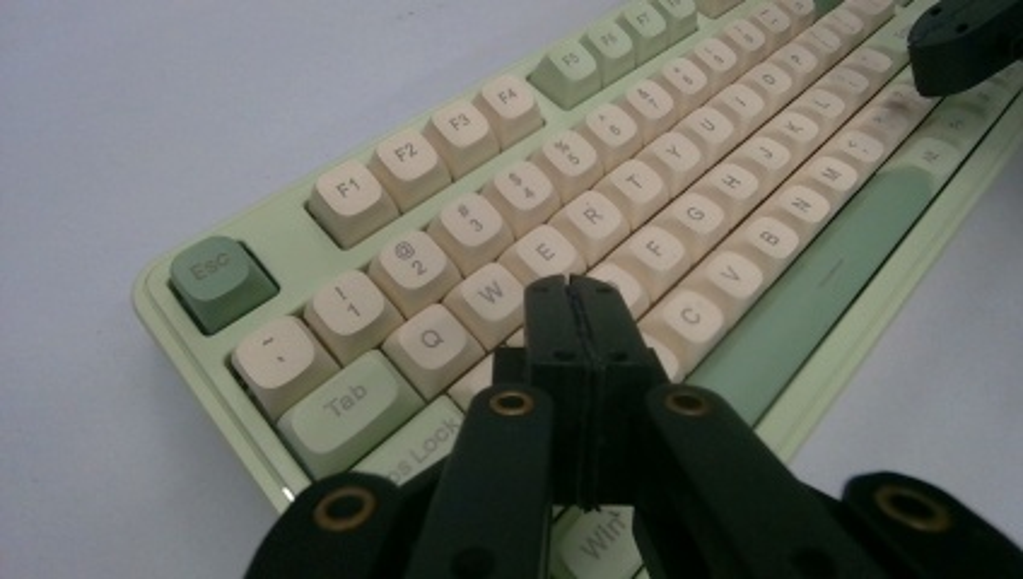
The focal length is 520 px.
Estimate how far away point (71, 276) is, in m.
0.161
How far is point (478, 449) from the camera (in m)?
0.063
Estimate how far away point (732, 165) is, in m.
0.162
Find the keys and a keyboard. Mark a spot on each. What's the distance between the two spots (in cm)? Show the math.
Keys: at (548, 256), depth ≈ 13.8 cm
Keyboard: at (365, 203), depth ≈ 13.6 cm
Difference across the image ≈ 5.0 cm
Depth difference = 13.8 − 13.6 = 0.2 cm
Distance = √(difference across the image² + depth difference²) = √(5.0² + 0.2²) = 5.0 cm
